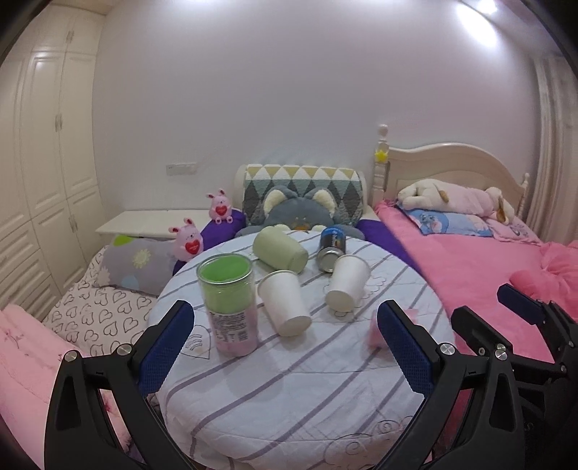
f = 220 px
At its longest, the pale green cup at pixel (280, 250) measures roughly 12 cm.
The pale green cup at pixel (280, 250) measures 7 cm across.
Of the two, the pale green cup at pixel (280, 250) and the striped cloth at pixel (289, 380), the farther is the pale green cup.
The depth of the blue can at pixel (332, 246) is 45 cm.
